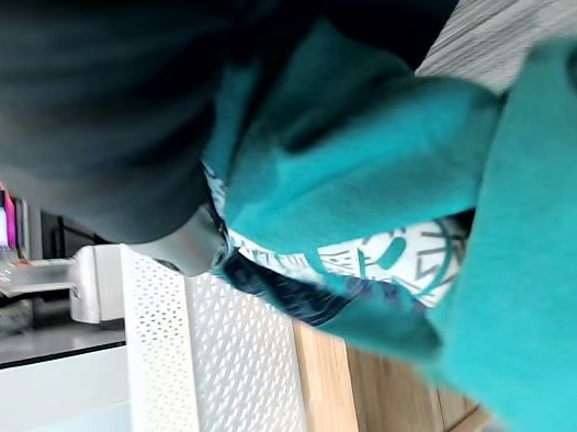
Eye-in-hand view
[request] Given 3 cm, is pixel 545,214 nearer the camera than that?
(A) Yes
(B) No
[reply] B
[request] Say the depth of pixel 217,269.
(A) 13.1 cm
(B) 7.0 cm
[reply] A
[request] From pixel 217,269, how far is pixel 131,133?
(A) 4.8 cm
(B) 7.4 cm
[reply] B
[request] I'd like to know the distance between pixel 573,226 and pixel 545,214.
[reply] 0.4 cm
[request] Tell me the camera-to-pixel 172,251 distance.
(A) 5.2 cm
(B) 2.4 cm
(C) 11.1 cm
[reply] C
